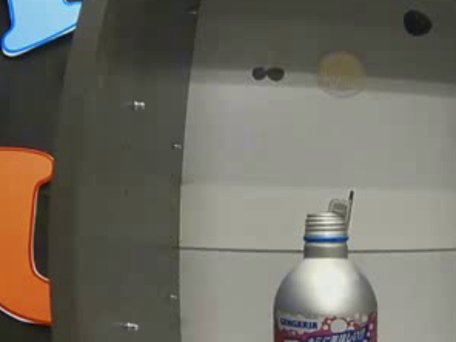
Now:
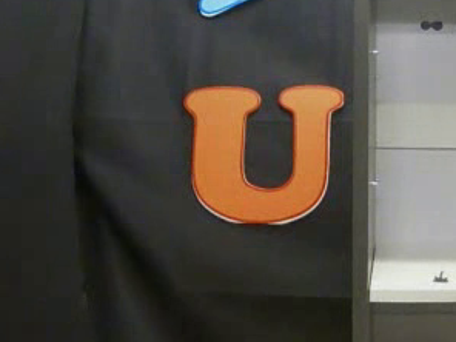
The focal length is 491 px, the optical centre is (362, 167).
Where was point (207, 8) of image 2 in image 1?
[10, 45]
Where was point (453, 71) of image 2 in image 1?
[296, 139]
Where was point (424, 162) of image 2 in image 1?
[246, 268]
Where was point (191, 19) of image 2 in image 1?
out of view
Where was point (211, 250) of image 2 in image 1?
out of view
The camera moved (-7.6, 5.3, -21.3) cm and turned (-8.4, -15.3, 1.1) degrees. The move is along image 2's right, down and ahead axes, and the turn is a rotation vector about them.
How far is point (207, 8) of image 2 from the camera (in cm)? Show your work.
In image 1: (10, 45)
Lens distortion: too large to triangulate
Estimated depth: about 93.3 cm
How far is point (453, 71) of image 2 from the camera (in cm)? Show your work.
In image 1: (296, 139)
Lens distortion: too large to triangulate
Estimated depth: about 70.8 cm
